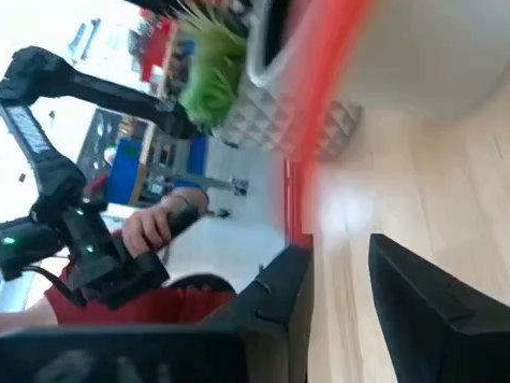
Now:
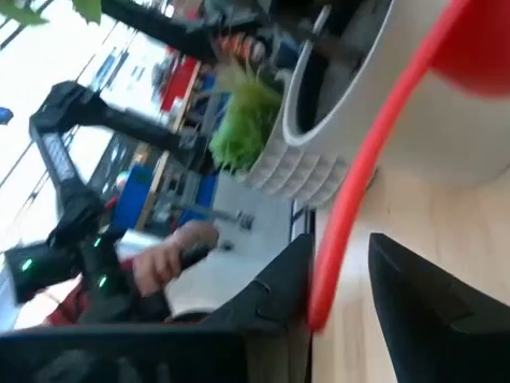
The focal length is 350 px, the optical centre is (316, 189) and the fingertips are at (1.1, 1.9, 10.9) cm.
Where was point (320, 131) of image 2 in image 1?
[285, 67]
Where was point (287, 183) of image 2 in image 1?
[266, 134]
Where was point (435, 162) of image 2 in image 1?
[412, 92]
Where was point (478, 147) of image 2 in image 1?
[459, 72]
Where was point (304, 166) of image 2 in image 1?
[282, 114]
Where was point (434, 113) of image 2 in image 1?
[406, 35]
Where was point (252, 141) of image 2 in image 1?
[224, 92]
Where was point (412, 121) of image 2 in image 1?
[383, 45]
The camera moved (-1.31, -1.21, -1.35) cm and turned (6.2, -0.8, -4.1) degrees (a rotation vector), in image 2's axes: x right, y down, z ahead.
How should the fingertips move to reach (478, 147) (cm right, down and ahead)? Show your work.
In image 1: (459, 72)
Lens distortion: small
With the camera's turn undone = (459, 72) rotated by (-6.2, 0.8, 4.1) degrees = (467, 123)
Parallax in y = 123 - 147 = -24 px
Pixels from centre = 123 - 189 = -66 px
Depth = (focal length * move down - pixels from centre * move ahead) / parallax = (350 * (-1.21) - (-66) * (-1.35)) / (-24) = (-423.5 - 89.1) / (-24) = -512.6 / (-24) = 21.4 cm
Right of the camera = (x - centre x) * depth / focal length = (478 - 316) * 21.4 / 350 = 9.9 cm
Down from the camera = (y - centre y) * depth / focal length = (147 - 189) * 21.4 / 350 = -2.6 cm
From the fingertips = (right, down, depth) - fingertips = (9.9, -2.6, 21.4) - (1.1, 1.9, 10.9) = (8.8, -4.5, 10.5) cm
Between the fingers? no
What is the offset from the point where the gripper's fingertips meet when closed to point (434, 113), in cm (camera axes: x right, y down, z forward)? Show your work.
In image 1: (406, 35)
Lens distortion: small
With the camera's turn undone = (406, 35) rotated by (-6.2, 0.8, 4.1) degrees = (417, 84)
Parallax in y = 84 - 113 = -29 px
Pixels from centre = 84 - 189 = -105 px
Depth = (focal length * move down - pixels from centre * move ahead) / parallax = (350 * (-1.21) - (-105) * (-1.35)) / (-29) = (-423.5 - 141.75) / (-29) = -565.25 / (-29) = 19.5 cm
Right of the camera = (x - centre x) * depth / focal length = (434 - 316) * 19.5 / 350 = 6.6 cm
Down from the camera = (y - centre y) * depth / focal length = (113 - 189) * 19.5 / 350 = -4.2 cm
From the fingertips = (right, down, depth) - fingertips = (6.6, -4.2, 19.5) - (1.1, 1.9, 10.9) = (5.5, -6.1, 8.6) cm
Between the fingers? no
